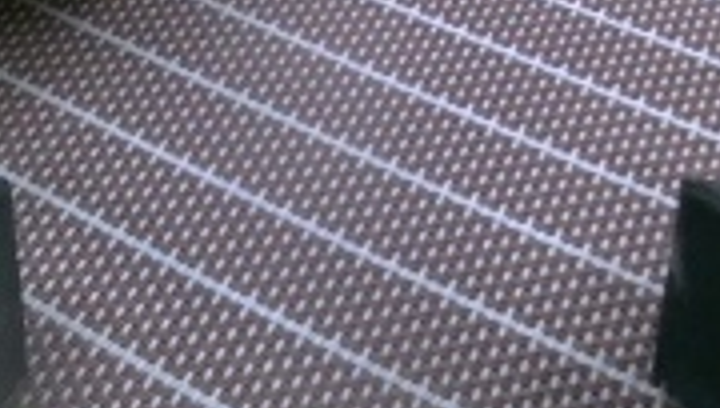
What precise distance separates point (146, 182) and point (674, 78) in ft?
0.248

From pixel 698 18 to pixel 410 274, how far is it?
0.062 m

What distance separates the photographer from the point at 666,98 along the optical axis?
126 mm

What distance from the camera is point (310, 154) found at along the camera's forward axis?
0.117 m

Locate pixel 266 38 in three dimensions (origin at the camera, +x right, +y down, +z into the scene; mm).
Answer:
(-14, -24, 125)

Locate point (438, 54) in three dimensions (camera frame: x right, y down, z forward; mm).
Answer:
(11, -22, 127)

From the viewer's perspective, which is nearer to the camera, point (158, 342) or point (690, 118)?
point (158, 342)

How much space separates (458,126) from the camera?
0.121 m

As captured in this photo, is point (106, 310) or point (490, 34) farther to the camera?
point (490, 34)

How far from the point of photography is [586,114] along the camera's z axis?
0.124m

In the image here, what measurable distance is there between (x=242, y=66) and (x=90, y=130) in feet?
0.076

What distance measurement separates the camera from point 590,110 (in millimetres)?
124

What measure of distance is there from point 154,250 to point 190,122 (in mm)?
20

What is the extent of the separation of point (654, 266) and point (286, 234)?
0.152ft

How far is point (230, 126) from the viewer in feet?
0.386

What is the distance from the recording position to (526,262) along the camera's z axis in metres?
0.112

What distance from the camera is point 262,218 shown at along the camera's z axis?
11.2 cm

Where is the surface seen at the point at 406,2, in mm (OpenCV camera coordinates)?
(7, -30, 131)

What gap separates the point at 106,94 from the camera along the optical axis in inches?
4.66

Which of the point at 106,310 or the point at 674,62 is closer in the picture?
the point at 106,310

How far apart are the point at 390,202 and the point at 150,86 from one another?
0.037 meters
